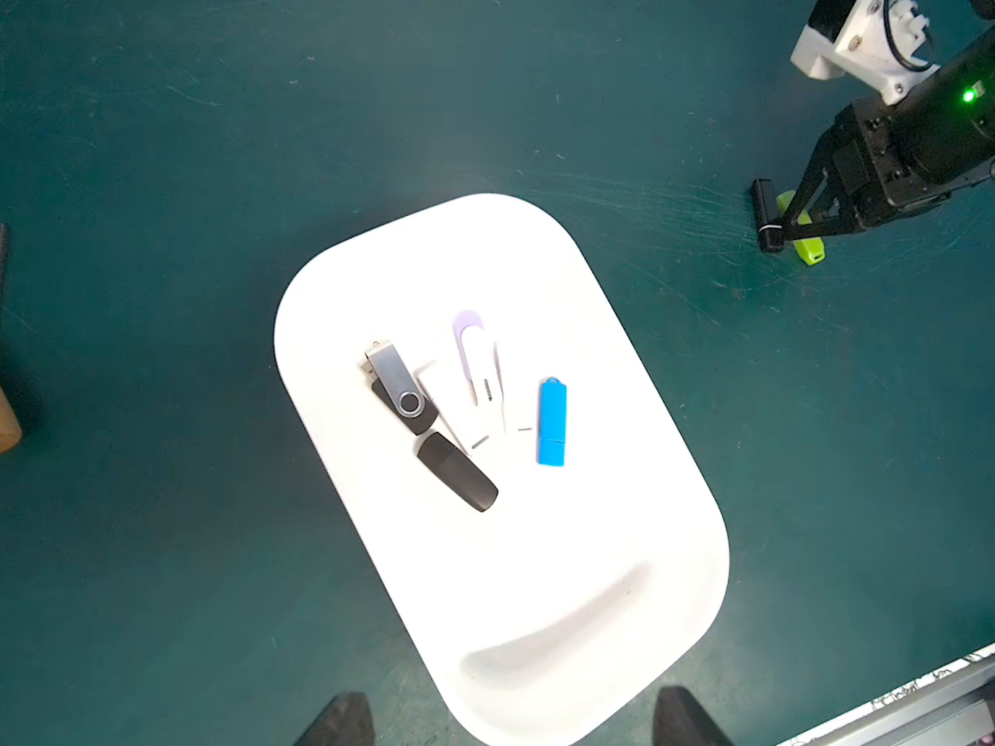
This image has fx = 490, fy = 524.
(1) How much do the fingers need to go left or right to get in line with the storage box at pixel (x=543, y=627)?
Solution: Right 0.6 inches
(2) How much more must the gripper move forward for its fingers to be level with the storage box?
Solution: About 5.3 inches
